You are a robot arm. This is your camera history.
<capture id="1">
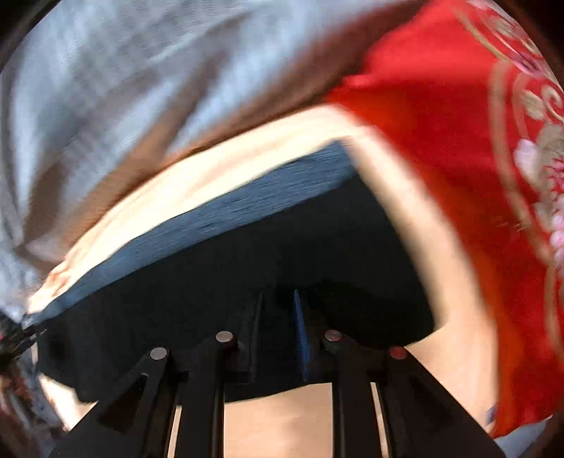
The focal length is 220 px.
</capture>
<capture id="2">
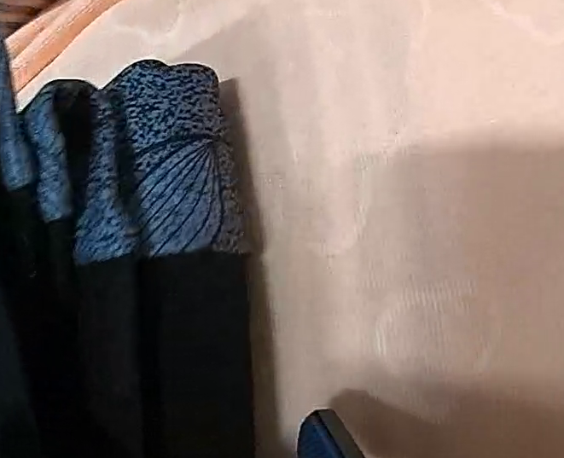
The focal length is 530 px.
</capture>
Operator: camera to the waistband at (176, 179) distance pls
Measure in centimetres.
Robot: 14.1 centimeters.
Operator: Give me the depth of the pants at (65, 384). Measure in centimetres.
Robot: 12.1 centimeters.
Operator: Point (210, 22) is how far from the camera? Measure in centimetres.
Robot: 18.3 centimeters.
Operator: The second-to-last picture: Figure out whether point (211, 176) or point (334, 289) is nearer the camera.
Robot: Point (334, 289).
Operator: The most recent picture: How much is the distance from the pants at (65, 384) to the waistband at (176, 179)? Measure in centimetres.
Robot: 6.2 centimeters.
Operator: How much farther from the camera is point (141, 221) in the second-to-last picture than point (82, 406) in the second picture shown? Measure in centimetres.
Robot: 6.5 centimeters.
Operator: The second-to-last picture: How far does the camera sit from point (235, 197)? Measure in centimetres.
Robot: 16.4 centimeters.
